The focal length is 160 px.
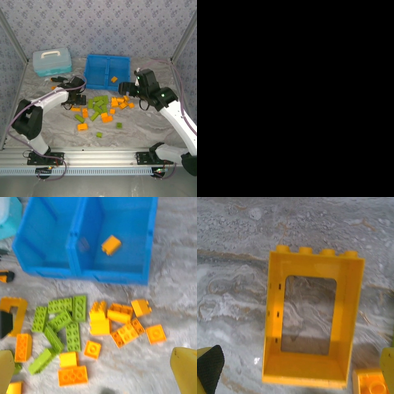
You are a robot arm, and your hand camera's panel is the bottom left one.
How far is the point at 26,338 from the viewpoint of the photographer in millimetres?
385

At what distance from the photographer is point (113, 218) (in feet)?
1.444

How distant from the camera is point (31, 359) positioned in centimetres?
38.2

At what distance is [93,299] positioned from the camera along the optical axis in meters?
0.389

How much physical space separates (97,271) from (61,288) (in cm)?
12.6

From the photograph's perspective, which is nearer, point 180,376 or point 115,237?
point 180,376

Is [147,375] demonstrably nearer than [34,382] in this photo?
Yes

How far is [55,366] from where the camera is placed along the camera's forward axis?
362mm

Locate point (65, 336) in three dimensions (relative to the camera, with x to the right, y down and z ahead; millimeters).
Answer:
(-78, 97, 378)

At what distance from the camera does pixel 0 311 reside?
0.303 m

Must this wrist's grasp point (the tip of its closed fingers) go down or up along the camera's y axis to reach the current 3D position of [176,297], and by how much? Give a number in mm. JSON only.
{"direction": "up", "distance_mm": 31}

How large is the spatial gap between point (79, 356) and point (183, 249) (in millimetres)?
336

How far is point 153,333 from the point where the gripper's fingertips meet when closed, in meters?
0.261

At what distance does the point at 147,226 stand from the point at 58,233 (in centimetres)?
25.2

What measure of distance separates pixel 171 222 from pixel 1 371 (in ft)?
1.476

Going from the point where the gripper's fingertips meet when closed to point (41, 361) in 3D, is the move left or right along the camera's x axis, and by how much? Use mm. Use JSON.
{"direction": "left", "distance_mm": 120}

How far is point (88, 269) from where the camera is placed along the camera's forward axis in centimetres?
38.2

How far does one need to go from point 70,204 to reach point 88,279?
0.240 metres

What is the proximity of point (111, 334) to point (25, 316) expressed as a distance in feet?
0.796

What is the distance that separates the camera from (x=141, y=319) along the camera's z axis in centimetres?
34.8

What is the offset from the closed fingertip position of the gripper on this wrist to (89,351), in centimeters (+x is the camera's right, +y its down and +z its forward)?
(-1.5, 8.5, 24.9)

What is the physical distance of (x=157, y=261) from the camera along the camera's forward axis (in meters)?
0.377

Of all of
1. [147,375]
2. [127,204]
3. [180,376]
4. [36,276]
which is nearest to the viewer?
[180,376]

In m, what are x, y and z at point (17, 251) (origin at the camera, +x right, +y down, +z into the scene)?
(-0.189, -0.102, 0.363)

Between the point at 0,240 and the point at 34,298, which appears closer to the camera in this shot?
the point at 34,298

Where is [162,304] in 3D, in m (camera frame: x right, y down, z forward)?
(0.135, 0.019, 0.347)

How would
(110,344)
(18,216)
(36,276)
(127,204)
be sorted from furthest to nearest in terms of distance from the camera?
(18,216), (36,276), (127,204), (110,344)
